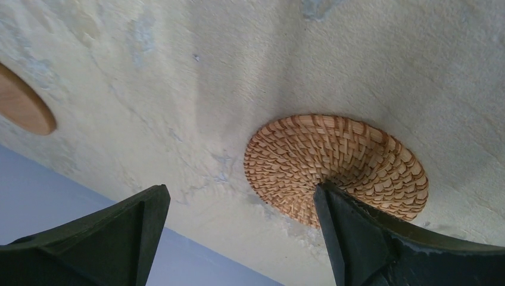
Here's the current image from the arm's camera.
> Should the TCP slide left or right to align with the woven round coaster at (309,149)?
right
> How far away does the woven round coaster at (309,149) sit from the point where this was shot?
139 millimeters
